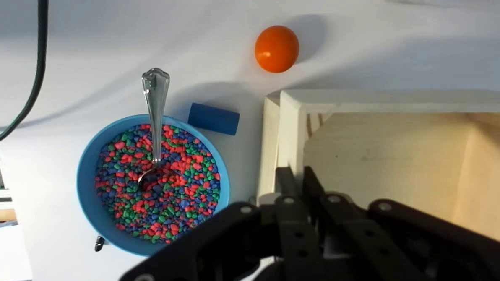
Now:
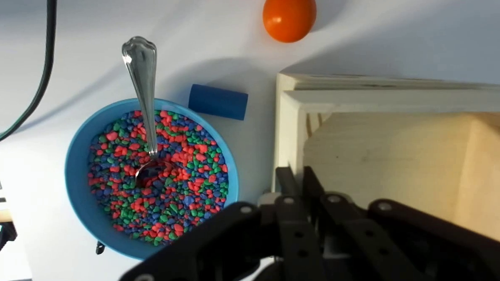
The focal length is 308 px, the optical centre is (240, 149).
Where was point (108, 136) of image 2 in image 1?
[116, 145]
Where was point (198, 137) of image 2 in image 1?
[195, 149]
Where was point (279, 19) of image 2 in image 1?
[268, 53]
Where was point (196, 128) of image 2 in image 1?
[194, 141]
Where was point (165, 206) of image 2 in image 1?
[163, 208]
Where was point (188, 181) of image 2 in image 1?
[185, 187]
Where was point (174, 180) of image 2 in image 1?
[172, 186]
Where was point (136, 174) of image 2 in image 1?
[139, 179]
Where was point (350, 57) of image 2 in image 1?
[327, 86]
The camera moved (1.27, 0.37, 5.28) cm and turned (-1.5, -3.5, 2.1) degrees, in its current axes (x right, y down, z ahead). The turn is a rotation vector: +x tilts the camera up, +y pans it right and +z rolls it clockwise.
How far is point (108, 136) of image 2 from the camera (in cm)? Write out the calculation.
Match in image 1: (116, 145)
Lens distortion: small
Corrected for the turn = (116, 145) rotated by (1.5, 3.5, -2.1) degrees = (137, 141)
Disparity in x = 137 − 108 = 29 px
Pixels from centre = 137 − 240 = -103 px
Depth = (focal length × move right − pixels from centre × move ahead) / disparity = (308 × 1.27 − (-103) × 5.28) / 29 = (391.16 − (-543.84)) / 29 = 935 / 29 = 32.2 cm
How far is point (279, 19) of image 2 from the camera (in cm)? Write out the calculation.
Match in image 1: (268, 53)
Lens distortion: small
Corrected for the turn = (268, 53) rotated by (1.5, 3.5, -2.1) degrees = (284, 42)
Disparity in y = 42 − 19 = 23 px
Pixels from centre = 42 − 149 = -107 px
Depth = (focal length × move down − pixels from centre × move ahead) / disparity = (308 × 0.37 − (-107) × 5.28) / 23 = (113.96 − (-564.96)) / 23 = 678.92 / 23 = 29.5 cm
